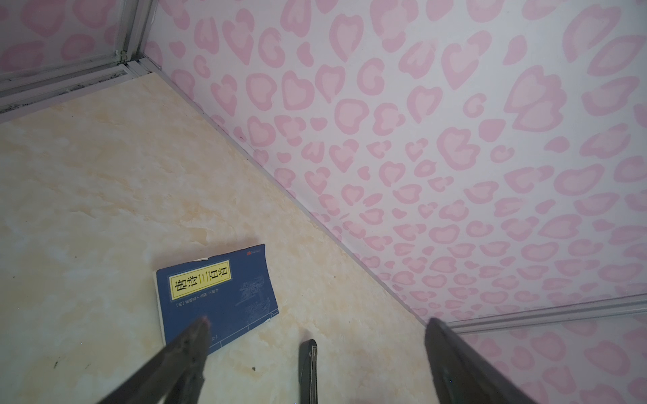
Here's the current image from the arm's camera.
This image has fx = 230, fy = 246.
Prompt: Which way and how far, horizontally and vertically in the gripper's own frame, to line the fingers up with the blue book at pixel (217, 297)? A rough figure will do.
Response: Left by 15 cm, down by 20 cm

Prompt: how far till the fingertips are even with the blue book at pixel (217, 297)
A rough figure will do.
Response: 20 cm

